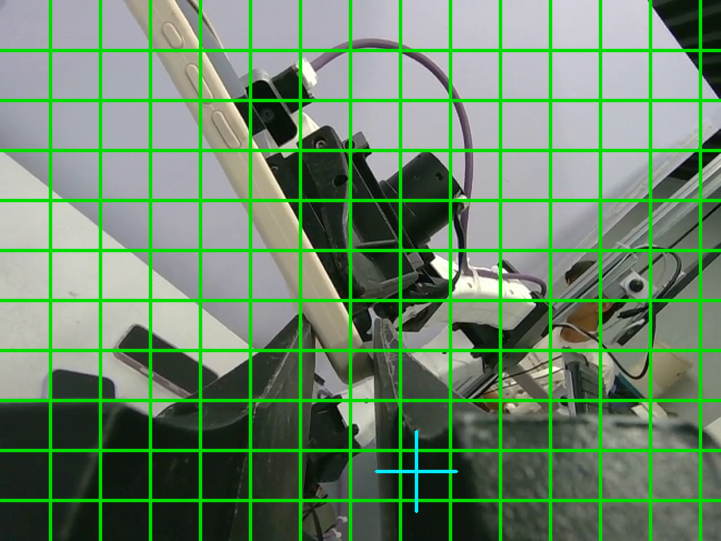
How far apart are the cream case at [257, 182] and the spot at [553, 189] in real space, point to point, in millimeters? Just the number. 835
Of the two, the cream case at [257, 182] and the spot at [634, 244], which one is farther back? spot at [634, 244]
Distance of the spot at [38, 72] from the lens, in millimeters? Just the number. 729
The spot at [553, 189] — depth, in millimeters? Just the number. 844
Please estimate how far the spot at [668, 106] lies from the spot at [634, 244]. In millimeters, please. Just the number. 278
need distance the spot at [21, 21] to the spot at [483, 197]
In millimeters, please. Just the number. 832
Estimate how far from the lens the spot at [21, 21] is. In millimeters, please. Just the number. 706
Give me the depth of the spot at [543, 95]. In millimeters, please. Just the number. 790
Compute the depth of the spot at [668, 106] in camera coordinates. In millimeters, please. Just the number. 811
